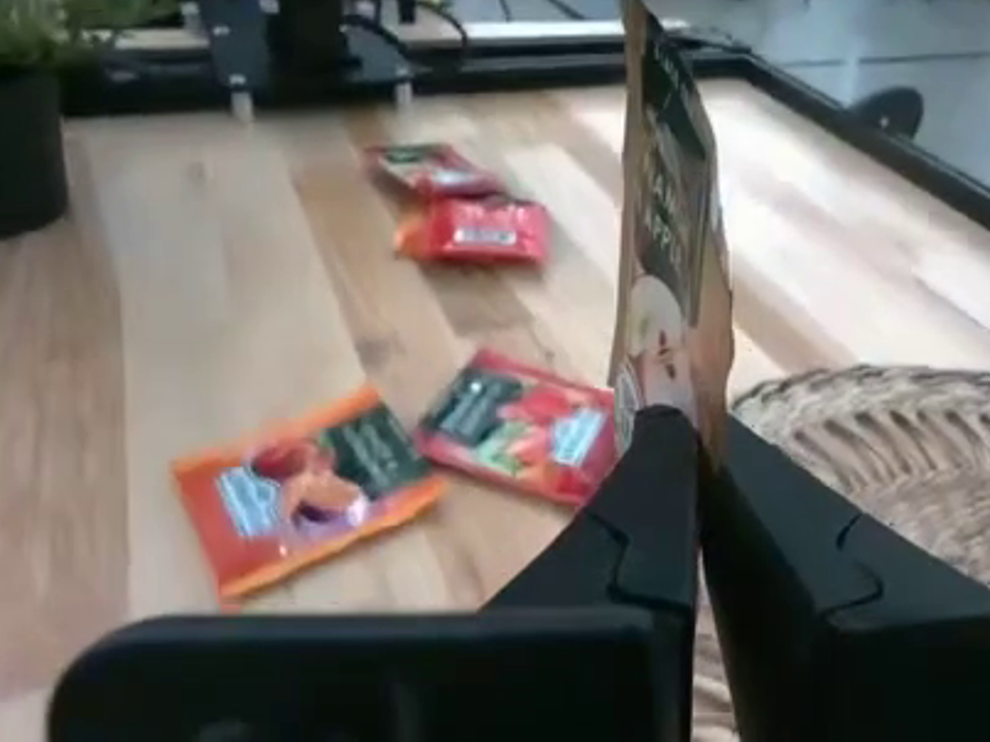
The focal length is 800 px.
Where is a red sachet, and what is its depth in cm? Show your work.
Location: (463, 229)
Edges: (399, 229), (549, 229)
Span in the image = 549 - 399 = 150 px
True span ≈ 8.0 cm
Distance = focal length · true span / span in the image = 800 · 8.0 / 150 = 42.7 cm
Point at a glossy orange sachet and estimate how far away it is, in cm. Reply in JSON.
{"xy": [323, 482], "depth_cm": 27.6}
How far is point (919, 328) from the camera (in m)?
0.408
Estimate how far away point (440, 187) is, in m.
0.455
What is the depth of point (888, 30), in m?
4.022
